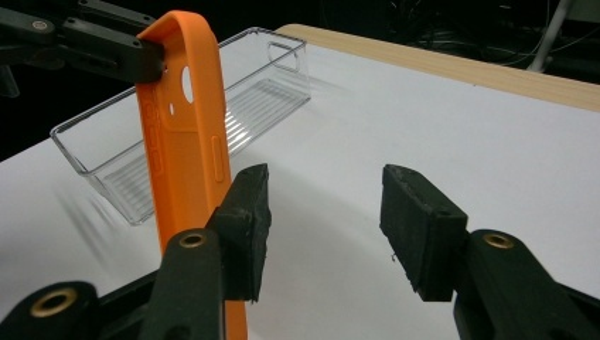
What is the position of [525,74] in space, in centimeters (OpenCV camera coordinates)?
(29.7, -12.4, 40.0)

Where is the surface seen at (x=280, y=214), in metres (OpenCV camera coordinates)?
(-0.016, 0.040, 0.273)

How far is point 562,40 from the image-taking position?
138.2 centimetres

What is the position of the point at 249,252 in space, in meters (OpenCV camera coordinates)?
(-0.011, 0.019, 0.070)

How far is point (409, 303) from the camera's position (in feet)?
0.675

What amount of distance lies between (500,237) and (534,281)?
0.014 m

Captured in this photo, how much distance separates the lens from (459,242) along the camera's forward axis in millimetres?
68

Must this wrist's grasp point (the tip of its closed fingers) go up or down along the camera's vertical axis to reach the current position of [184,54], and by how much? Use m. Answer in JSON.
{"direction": "up", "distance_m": 0.060}

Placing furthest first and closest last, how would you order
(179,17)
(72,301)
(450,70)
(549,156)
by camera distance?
(450,70), (549,156), (179,17), (72,301)

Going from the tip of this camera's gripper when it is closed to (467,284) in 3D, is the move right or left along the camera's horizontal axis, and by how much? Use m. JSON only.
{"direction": "right", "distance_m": 0.027}

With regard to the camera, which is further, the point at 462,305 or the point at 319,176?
the point at 319,176

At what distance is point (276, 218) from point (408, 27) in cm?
176.1

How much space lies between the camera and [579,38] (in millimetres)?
1351

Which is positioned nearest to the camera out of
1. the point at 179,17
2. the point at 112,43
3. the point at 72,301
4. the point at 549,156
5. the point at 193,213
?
the point at 72,301

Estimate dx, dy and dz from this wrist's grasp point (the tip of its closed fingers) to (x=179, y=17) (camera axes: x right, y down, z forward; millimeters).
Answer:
(-53, -63, 1)

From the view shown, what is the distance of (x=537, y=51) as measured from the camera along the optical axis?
148.2cm

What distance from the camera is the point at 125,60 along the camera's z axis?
0.146 m

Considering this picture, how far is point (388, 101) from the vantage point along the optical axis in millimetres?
368

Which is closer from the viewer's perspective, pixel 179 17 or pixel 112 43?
pixel 179 17

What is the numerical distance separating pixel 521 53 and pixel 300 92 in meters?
1.638

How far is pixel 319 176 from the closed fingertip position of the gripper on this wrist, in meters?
0.186

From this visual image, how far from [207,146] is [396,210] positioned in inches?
2.86

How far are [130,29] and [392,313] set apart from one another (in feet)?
0.752

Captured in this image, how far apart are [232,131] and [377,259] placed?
223mm

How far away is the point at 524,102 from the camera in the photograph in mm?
332

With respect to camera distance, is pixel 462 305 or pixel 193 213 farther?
pixel 193 213

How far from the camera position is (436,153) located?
29.8cm
